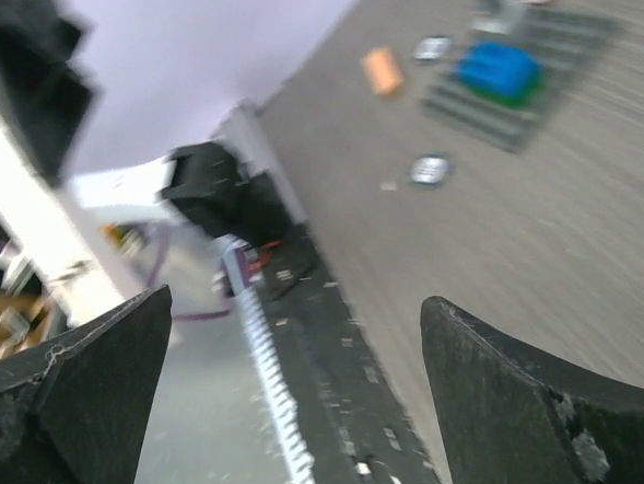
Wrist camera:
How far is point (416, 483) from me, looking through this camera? 348 millimeters
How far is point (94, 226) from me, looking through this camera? 231 millimeters
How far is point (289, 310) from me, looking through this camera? 512 millimeters
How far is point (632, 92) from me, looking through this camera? 354 millimeters
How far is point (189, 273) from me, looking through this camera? 688 millimeters
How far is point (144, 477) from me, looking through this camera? 574 millimeters
